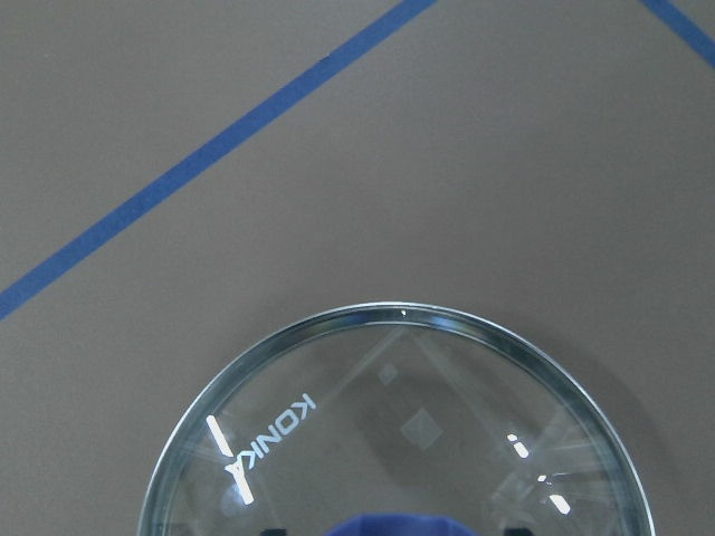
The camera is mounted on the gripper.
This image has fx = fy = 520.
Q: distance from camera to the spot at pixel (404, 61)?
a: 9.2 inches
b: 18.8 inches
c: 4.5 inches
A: a: 9.2 inches
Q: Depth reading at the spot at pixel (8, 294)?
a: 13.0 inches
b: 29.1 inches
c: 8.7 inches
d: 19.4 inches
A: c: 8.7 inches
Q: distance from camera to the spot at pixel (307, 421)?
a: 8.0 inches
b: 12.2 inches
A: a: 8.0 inches
